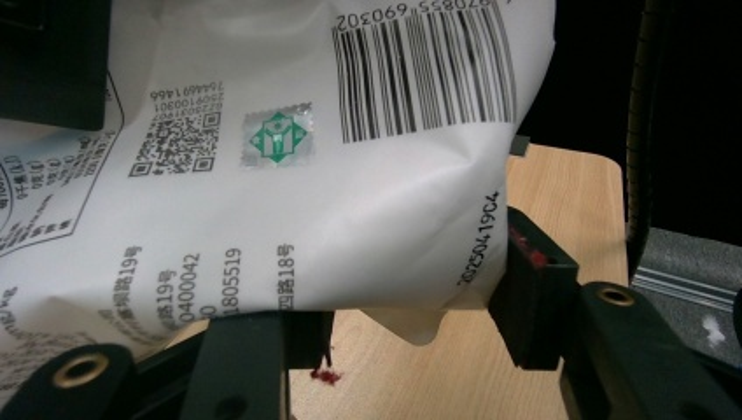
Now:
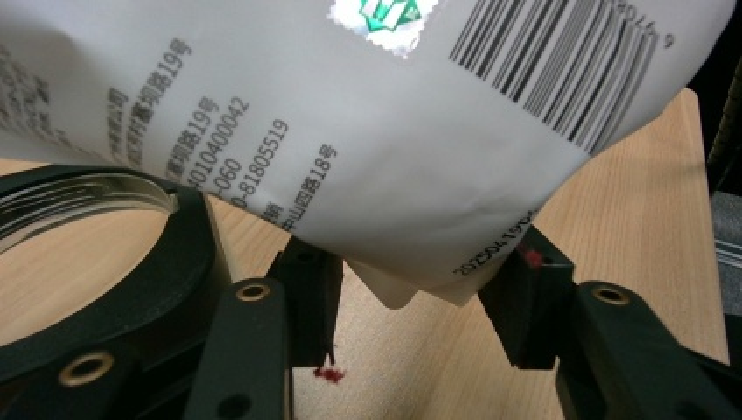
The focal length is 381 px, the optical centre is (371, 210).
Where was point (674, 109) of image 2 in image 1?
[599, 182]
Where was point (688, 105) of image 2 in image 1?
[613, 180]
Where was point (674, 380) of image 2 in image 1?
on the gripper
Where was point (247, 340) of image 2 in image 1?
on the gripper
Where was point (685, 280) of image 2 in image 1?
hidden
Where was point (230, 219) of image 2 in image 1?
hidden
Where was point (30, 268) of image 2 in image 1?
out of view
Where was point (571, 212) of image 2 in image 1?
hidden
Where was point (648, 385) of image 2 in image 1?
on the gripper
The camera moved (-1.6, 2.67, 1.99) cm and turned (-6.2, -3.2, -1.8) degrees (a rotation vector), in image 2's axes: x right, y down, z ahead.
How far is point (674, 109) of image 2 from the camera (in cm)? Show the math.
In image 1: (599, 182)
Lens distortion: small
Without the rotation = (599, 182) rotated by (6.2, 3.2, 1.8) degrees = (634, 146)
Disparity in x = 634 - 674 = -40 px
Pixels from centre = 634 - 371 = 263 px
Depth = (focal length * move right - pixels from centre * move ahead) / disparity = (381 * (-1.6) - 263 * 1.99) / (-40) = (-609.6 - 523.37) / (-40) = -1132.97 / (-40) = 28.3 cm
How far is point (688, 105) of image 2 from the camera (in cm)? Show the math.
In image 1: (613, 180)
Lens distortion: small
Without the rotation = (613, 180) rotated by (6.2, 3.2, 1.8) degrees = (649, 144)
Disparity in x = 649 - 688 = -39 px
Pixels from centre = 649 - 371 = 278 px
Depth = (focal length * move right - pixels from centre * move ahead) / disparity = (381 * (-1.6) - 278 * 1.99) / (-39) = (-609.6 - 553.22) / (-39) = -1162.82 / (-39) = 29.8 cm
